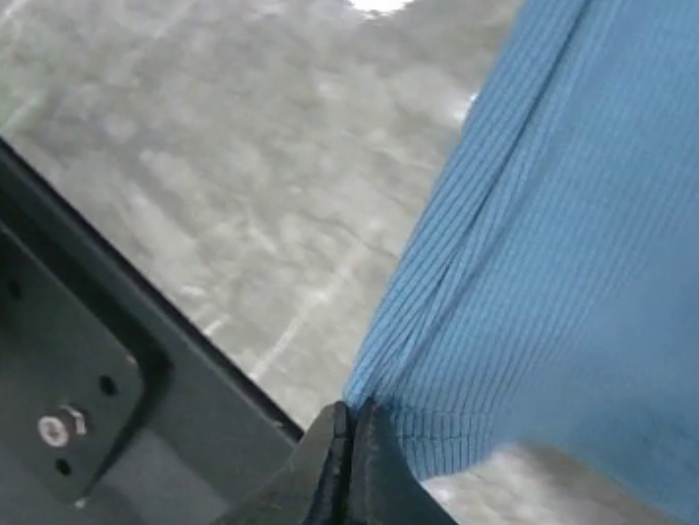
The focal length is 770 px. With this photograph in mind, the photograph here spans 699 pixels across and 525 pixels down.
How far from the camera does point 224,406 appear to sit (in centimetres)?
21.3

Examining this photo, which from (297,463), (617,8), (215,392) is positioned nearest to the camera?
(297,463)

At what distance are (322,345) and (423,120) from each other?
0.062 metres

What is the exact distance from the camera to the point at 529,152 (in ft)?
0.511

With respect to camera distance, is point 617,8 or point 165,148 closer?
point 617,8

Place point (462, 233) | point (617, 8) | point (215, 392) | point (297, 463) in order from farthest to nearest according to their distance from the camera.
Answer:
point (215, 392), point (462, 233), point (617, 8), point (297, 463)

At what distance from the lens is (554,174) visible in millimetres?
155

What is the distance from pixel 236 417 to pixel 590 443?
9.7 centimetres

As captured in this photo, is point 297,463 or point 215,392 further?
point 215,392

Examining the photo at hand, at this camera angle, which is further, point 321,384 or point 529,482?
point 321,384

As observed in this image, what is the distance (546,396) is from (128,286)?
4.71 inches

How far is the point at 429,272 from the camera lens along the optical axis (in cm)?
17.0

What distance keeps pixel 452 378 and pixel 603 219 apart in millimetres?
48

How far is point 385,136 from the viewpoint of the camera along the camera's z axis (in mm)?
171

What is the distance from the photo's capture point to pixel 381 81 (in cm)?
16.9

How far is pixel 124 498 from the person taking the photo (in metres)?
0.241

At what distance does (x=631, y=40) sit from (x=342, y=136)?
64 mm

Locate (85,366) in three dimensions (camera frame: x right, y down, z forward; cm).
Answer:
(-7.6, 3.0, 22.3)

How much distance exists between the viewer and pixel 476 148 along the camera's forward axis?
16.0 cm

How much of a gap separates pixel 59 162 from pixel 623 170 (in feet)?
0.501

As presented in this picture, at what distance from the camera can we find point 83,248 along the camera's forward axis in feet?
0.732

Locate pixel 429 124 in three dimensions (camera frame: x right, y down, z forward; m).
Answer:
(0.017, -0.029, 0.166)

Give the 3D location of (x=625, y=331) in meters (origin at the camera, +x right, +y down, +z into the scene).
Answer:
(0.056, 0.014, 0.154)
